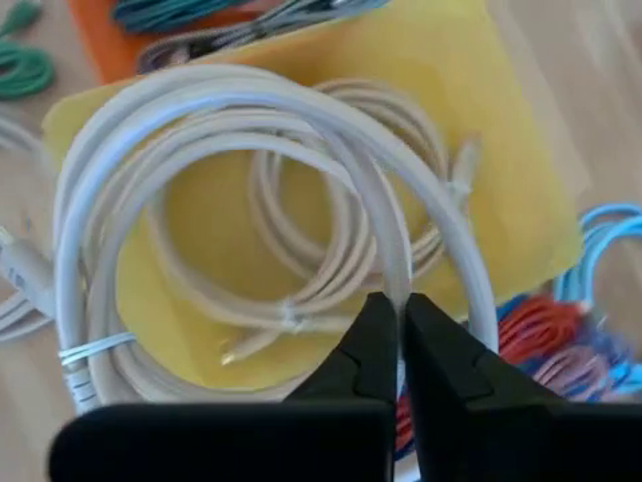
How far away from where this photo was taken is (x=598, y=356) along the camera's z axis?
223 mm

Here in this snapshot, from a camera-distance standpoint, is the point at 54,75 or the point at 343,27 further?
the point at 54,75

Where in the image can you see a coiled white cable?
[268,147]

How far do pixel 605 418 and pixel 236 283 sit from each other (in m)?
0.271

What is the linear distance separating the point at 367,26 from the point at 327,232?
0.131 metres

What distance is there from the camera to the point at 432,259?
0.296 m

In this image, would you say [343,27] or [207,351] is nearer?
[343,27]

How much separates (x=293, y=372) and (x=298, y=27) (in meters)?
0.213

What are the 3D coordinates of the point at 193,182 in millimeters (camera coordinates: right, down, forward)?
(-83, -38, 295)

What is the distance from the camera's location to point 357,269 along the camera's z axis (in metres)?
0.261

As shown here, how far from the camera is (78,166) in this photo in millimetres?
123

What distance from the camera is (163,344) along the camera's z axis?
0.281 m

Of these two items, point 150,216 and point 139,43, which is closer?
point 150,216

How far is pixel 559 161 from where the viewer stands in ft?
1.066

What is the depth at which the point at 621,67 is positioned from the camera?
13.34 inches

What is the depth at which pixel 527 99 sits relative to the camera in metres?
0.327

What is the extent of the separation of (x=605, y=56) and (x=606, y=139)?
71 millimetres

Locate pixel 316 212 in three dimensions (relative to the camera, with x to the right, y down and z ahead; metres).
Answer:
(-0.003, -0.020, 0.299)
